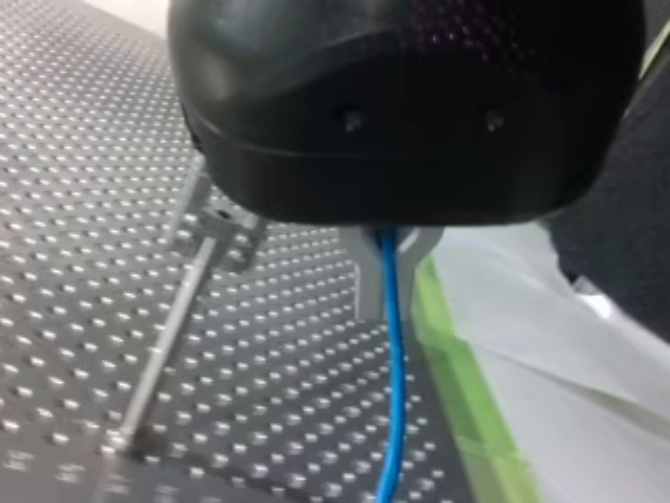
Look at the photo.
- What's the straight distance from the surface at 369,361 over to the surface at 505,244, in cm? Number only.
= 43.7
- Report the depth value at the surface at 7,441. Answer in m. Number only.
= 0.255
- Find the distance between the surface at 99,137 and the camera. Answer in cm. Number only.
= 51.0
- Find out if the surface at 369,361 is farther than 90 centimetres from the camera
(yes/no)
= no
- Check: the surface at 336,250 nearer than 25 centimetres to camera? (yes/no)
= no
